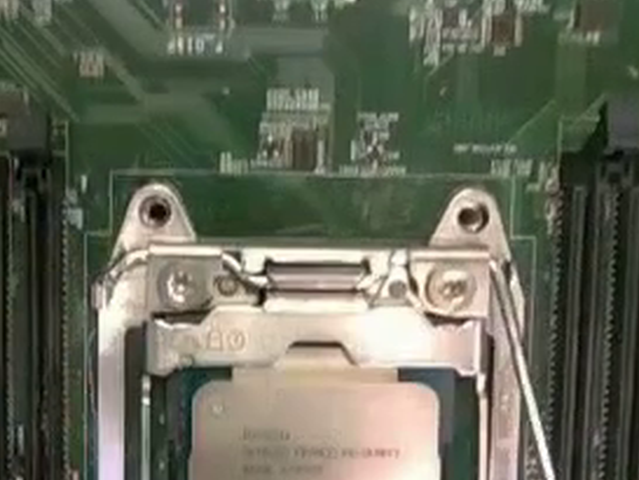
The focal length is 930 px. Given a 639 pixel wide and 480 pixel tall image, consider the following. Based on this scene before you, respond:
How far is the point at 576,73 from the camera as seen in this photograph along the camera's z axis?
0.17 meters

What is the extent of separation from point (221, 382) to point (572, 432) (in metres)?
0.07

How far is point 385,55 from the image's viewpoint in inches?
6.63

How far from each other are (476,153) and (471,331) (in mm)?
32

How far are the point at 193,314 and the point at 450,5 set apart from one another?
0.233 ft

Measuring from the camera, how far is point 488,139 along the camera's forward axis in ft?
0.56

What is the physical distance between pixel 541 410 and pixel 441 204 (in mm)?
42

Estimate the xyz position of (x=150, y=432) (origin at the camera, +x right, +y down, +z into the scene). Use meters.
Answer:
(-0.030, 0.034, 0.162)

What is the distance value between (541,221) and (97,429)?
0.290 ft

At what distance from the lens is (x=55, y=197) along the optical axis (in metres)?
0.16

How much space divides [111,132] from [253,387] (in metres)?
0.05

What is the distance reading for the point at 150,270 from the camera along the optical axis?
160mm

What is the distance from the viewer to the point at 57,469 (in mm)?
162

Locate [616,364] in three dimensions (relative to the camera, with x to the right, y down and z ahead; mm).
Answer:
(53, 23, 173)

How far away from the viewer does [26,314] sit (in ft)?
0.53

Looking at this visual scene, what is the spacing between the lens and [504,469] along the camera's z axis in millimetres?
172

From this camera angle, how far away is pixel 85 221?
6.41 inches

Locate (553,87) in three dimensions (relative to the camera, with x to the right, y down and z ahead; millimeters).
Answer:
(41, -27, 172)
